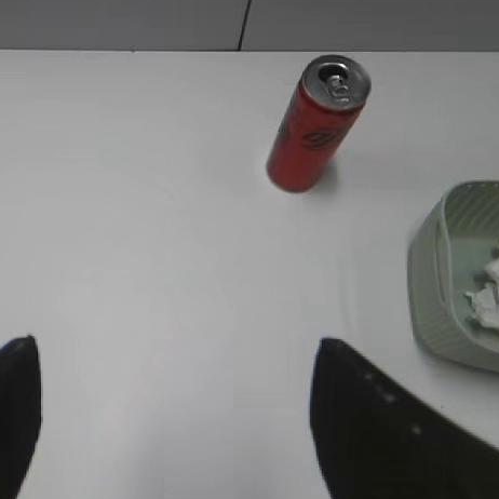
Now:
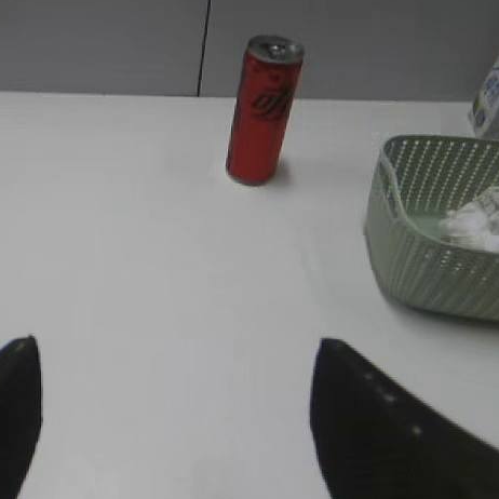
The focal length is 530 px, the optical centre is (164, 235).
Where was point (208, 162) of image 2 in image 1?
[248, 159]
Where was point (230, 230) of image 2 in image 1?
[268, 258]
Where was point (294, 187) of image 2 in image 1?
[341, 195]
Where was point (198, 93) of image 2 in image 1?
[239, 48]
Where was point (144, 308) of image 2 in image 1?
[183, 359]
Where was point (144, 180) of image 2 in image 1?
[179, 189]
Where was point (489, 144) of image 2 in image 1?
out of view
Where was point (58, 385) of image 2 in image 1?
[110, 446]
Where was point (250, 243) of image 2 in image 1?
[287, 275]
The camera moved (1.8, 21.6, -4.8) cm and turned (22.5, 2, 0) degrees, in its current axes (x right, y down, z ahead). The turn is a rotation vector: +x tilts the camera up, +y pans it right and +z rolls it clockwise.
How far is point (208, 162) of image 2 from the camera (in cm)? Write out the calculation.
Match in image 1: (248, 159)
Lens distortion: small
With the camera's turn undone = (248, 159) rotated by (-22.5, -2, 0) degrees = (231, 370)
Shift in y = 370 - 162 = 208 px
Pixels from centre = 370 - 235 = 135 px
Depth = (focal length * move down - pixels from centre * move ahead) / shift = (530 * 21.6 - 135 * (-4.8)) / 208 = (11448 - (-648)) / 208 = 12096 / 208 = 58.2 cm
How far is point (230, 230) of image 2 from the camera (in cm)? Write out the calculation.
Match in image 1: (268, 258)
Lens distortion: small
With the camera's turn undone = (268, 258) rotated by (-22.5, -2, 0) degrees = (258, 481)
Shift in y = 481 - 230 = 251 px
Pixels from centre = 481 - 235 = 246 px
Depth = (focal length * move down - pixels from centre * move ahead) / shift = (530 * 21.6 - 246 * (-4.8)) / 251 = (11448 - (-1180.8)) / 251 = 12628.8 / 251 = 50.3 cm
